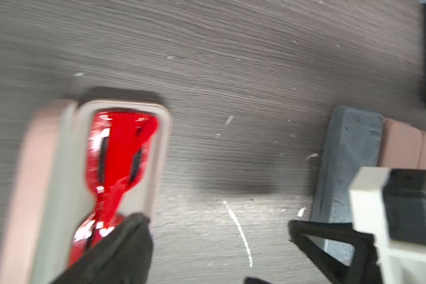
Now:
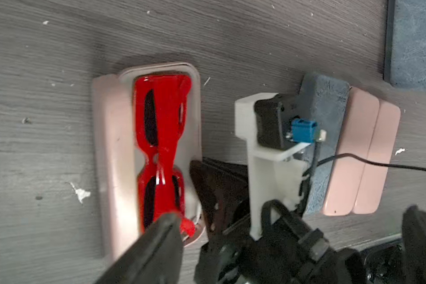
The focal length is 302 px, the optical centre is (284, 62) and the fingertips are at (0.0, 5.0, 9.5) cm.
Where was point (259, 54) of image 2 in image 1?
[282, 90]
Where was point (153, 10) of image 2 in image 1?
[174, 55]
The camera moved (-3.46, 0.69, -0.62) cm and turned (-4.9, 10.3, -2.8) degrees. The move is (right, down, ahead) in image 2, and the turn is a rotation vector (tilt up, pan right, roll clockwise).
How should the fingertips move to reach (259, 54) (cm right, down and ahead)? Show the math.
Match in image 1: (282, 90)
Lens distortion: small
With the camera's turn undone = (282, 90) rotated by (4.9, -10.3, 2.8) degrees = (226, 63)
Shift in x = 226 - 259 = -33 px
Pixels from centre = 226 - 284 = -58 px
Depth = (focal length · move right - pixels from centre · move ahead) / shift = (302 · (-3.46) - (-58) · (-0.62)) / (-33) = (-1044.92 - 35.96) / (-33) = -1080.88 / (-33) = 32.8 cm
Right of the camera = (x - centre x) · depth / focal length = (259 - 284) · 32.8 / 302 = -2.7 cm
Down from the camera = (y - centre y) · depth / focal length = (54 - 62) · 32.8 / 302 = -0.9 cm
Offset = (right, down, depth) - fingertips = (-2.7, -0.9, 32.8) - (0.0, 5.0, 9.5) = (-2.7, -5.9, 23.3) cm
Between the fingers? no
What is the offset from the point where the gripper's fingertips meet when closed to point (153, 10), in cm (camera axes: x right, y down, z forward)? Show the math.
Match in image 1: (174, 55)
Lens distortion: small
With the camera's turn undone = (174, 55) rotated by (4.9, -10.3, 2.8) degrees = (108, 20)
Shift in x = 108 - 153 = -45 px
Pixels from centre = 108 - 284 = -176 px
Depth = (focal length · move right - pixels from centre · move ahead) / shift = (302 · (-3.46) - (-176) · (-0.62)) / (-45) = (-1044.92 - 109.12) / (-45) = -1154.04 / (-45) = 25.6 cm
Right of the camera ≈ -11.1 cm
Down from the camera ≈ -4.1 cm
Offset = (right, down, depth) - fingertips = (-11.1, -4.1, 25.6) - (0.0, 5.0, 9.5) = (-11.1, -9.1, 16.1) cm
Between the fingers? no
